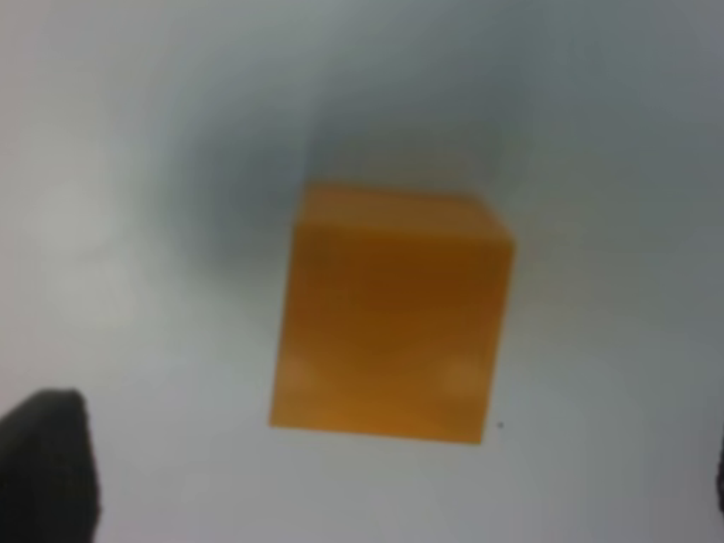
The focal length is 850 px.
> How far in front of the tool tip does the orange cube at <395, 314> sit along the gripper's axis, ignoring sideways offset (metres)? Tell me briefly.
0.036 m along the approach axis.
